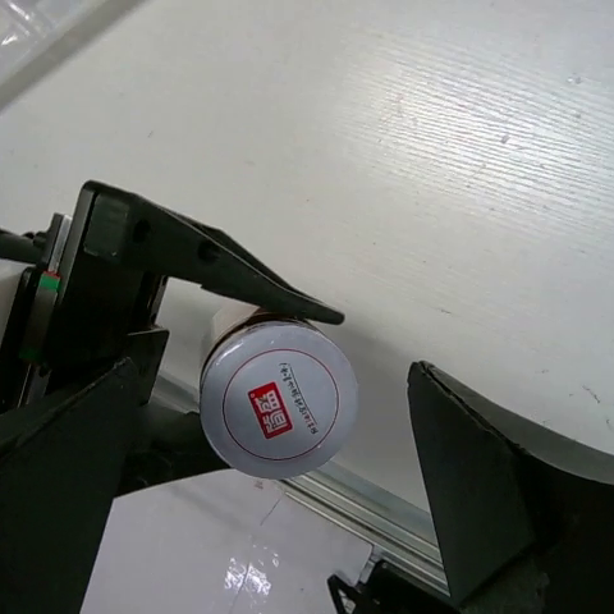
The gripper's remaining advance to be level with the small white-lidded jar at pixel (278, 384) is 0.7 in.
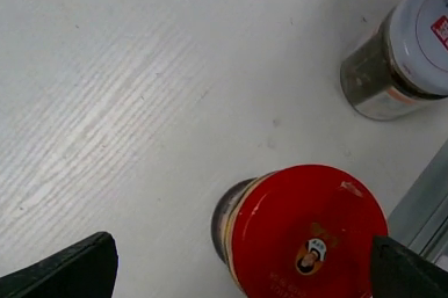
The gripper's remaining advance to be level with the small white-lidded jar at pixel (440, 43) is 5.0 in.
